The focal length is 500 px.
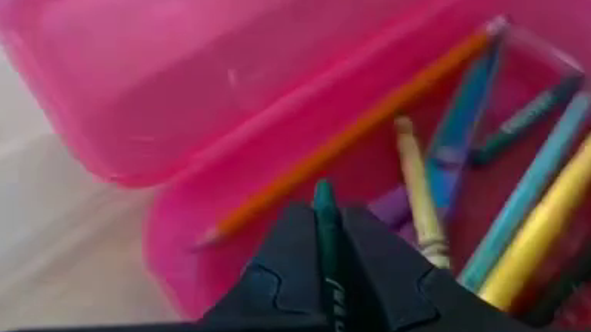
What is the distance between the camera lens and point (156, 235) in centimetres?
21.0

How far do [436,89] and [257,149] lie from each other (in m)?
0.09

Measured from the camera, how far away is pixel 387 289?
0.231 ft

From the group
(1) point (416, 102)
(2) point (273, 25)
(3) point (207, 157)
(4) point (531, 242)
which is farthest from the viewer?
(2) point (273, 25)

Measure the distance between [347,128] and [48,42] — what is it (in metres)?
0.17

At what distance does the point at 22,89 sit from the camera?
254mm

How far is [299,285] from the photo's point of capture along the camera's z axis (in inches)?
2.76

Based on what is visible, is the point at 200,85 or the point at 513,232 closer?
the point at 513,232

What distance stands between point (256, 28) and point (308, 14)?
0.03 metres

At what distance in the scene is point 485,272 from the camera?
183mm

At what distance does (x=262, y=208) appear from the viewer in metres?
0.21

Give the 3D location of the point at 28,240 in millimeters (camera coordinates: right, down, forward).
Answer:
(-114, 32, 212)

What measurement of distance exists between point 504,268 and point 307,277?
13.5 centimetres

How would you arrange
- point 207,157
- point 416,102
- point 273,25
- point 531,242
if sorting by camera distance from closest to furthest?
1. point 531,242
2. point 207,157
3. point 416,102
4. point 273,25

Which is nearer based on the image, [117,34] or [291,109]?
[291,109]

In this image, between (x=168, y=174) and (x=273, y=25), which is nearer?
(x=168, y=174)

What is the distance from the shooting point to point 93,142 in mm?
236

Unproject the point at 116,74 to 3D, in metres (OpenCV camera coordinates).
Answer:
(-0.093, -0.048, 0.256)

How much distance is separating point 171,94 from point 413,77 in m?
0.12

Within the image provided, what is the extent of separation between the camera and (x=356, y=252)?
0.270 feet

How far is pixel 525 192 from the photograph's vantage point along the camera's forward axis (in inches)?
7.93

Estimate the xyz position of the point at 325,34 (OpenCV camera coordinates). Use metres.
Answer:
(0.016, -0.071, 0.265)

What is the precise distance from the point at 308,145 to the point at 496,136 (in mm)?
84
